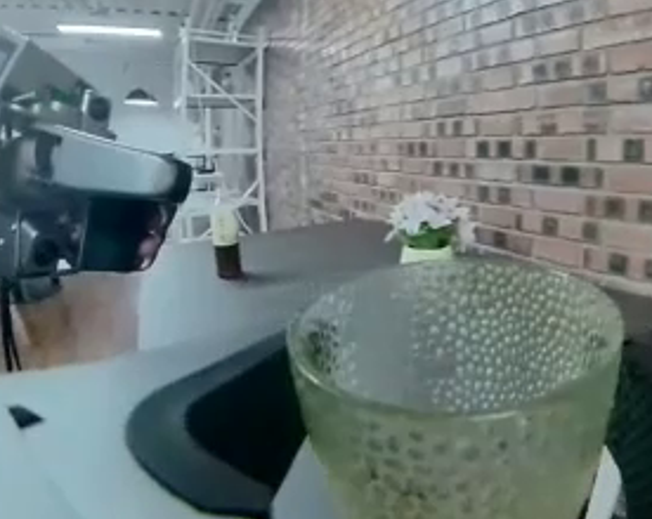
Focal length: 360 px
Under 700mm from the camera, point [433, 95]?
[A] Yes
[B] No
[B]
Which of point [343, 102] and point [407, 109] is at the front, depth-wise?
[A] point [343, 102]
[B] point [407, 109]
[B]
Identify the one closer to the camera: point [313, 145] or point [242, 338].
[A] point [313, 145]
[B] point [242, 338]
[B]
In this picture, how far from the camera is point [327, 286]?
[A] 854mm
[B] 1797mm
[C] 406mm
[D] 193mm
[A]
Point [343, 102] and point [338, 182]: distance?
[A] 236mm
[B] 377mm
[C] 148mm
[B]
